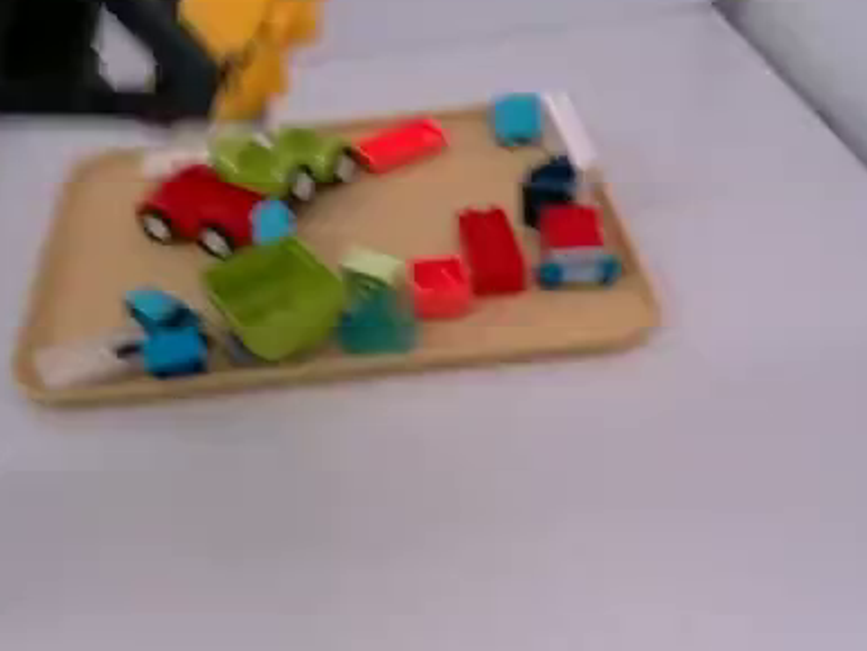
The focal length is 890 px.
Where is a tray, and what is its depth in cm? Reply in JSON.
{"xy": [97, 253], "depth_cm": 60.7}
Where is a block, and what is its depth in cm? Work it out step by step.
Position in the image: (492, 253)
Edges: (465, 255), (518, 246)
Size in pixels = sqrt((518 - 465)^2 + (255 - 246)^2) = 54 px
Real size ≈ 3.2 cm
Distance from the camera = focal length * real size / size in pixels = 890 * 3.2 / 54 = 52.7 cm
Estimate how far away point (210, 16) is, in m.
0.209
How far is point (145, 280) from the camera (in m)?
0.581
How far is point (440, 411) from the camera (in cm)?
48.0
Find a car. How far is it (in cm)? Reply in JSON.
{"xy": [192, 206], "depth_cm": 58.8}
